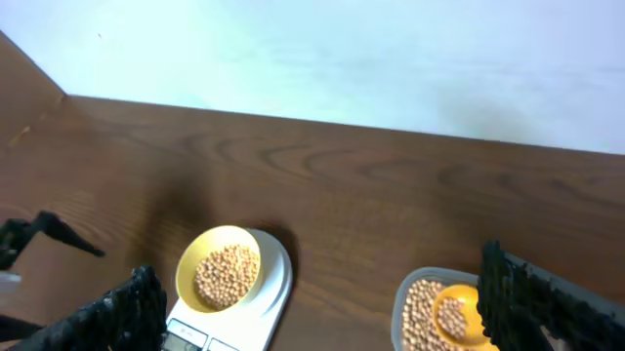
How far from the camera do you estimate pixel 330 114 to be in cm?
62.5

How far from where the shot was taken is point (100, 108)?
829 millimetres

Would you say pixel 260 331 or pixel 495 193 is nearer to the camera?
pixel 260 331

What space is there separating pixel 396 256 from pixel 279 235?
0.607ft

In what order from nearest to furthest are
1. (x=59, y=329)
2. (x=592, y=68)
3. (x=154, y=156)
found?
1. (x=59, y=329)
2. (x=592, y=68)
3. (x=154, y=156)

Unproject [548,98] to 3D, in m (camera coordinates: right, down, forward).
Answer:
(0.350, -0.110, 0.460)

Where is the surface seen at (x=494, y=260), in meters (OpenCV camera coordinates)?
(0.052, 0.024, 0.088)

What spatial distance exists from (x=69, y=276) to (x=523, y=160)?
79.5cm

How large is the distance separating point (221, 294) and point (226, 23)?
0.425 meters

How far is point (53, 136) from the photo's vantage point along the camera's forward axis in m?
0.801

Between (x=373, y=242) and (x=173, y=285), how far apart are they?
318 millimetres

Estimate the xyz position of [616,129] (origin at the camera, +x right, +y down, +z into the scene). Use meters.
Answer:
(0.455, -0.066, 0.466)

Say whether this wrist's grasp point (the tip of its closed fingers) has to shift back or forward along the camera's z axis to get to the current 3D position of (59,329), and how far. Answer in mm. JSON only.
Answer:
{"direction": "back", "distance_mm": 33}

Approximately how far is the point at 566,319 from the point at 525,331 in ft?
0.037

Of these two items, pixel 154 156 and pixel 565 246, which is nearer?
pixel 565 246

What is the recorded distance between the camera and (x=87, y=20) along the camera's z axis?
2.047 feet

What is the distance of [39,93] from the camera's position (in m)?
0.844

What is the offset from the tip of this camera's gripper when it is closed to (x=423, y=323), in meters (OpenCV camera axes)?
(0.130, 0.135, 0.263)

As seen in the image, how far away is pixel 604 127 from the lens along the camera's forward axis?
468mm

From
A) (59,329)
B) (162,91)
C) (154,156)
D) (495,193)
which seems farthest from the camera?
(162,91)

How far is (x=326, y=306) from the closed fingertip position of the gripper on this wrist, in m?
0.375

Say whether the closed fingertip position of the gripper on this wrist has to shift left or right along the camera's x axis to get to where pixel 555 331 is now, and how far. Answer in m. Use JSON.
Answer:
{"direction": "right", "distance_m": 0.050}

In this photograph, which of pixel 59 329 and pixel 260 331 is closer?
pixel 59 329

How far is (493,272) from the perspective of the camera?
0.282ft

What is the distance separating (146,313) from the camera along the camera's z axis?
0.273ft

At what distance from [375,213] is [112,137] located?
63.7 cm

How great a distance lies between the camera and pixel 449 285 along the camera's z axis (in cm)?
36.6
